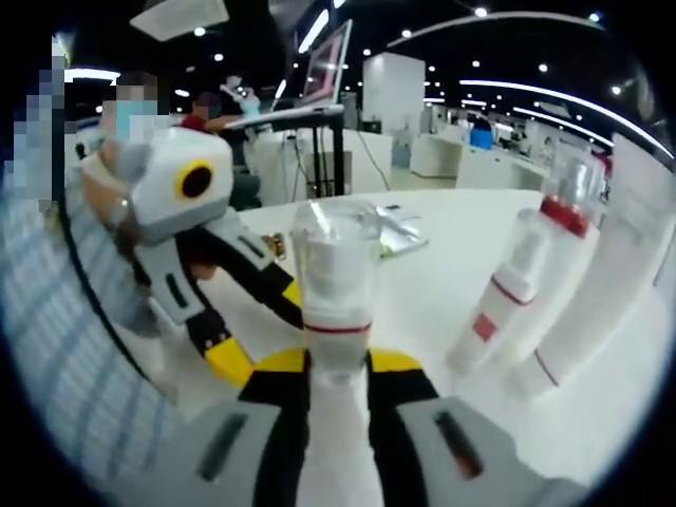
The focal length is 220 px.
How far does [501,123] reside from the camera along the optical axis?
10.845ft

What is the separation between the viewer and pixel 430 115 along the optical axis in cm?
312.8

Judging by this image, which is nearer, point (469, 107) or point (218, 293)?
point (218, 293)

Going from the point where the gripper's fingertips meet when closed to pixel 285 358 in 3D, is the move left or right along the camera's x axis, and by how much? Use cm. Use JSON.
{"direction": "left", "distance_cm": 3.7}

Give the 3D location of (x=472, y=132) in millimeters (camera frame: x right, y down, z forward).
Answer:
(1682, -1515, 2109)

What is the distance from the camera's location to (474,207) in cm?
44.5

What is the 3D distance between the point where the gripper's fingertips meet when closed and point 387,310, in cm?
7.8

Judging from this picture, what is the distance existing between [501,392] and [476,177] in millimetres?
2743

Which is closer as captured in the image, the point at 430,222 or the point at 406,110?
the point at 430,222

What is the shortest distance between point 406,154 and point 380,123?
73.0 centimetres

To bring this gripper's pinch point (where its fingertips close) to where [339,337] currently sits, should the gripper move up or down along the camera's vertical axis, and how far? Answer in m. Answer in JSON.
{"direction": "up", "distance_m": 0.019}

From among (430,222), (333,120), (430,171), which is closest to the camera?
(430,222)

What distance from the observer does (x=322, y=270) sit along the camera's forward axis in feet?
0.243

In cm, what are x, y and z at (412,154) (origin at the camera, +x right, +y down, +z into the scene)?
(115.9, -154.7, 311.0)

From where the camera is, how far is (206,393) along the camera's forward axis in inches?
4.64

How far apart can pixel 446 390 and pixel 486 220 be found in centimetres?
38.6

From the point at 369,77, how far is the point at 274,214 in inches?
170.06

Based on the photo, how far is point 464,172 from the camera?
2337 millimetres

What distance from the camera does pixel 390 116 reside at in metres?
3.277

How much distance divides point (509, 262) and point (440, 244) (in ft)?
0.702

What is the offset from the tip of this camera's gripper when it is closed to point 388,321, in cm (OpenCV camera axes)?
(3.2, 0.5, 5.8)

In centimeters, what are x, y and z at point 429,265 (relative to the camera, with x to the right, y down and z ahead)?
(11.0, 1.5, 25.4)

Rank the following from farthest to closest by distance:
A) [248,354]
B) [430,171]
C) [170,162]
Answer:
[430,171] > [248,354] > [170,162]

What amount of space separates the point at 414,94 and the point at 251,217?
4160 mm

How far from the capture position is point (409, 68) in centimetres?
280.1

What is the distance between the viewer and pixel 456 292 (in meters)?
0.214

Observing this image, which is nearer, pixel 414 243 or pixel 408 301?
pixel 408 301
